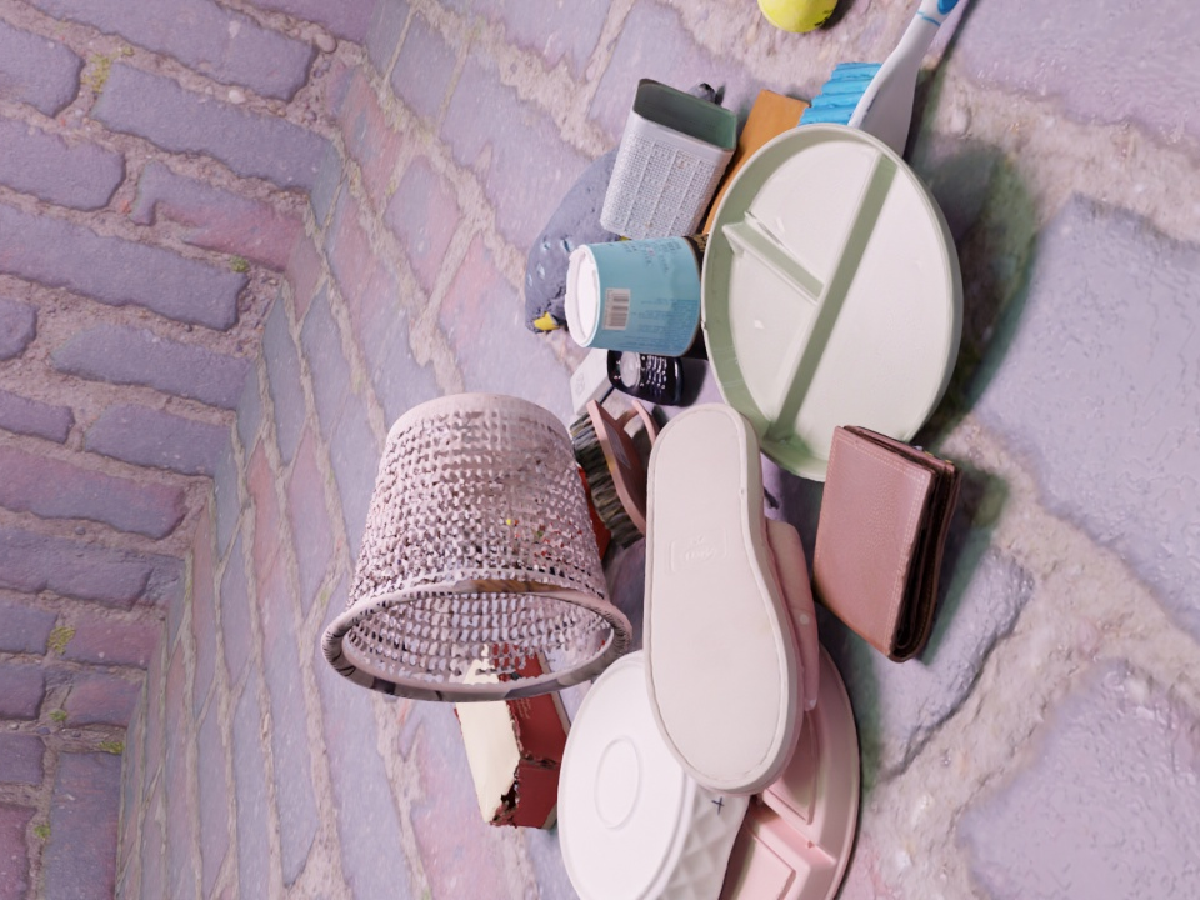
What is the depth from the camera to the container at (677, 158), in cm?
97.7
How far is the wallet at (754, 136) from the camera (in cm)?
91.5
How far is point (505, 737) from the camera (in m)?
0.991
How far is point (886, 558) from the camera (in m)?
0.676
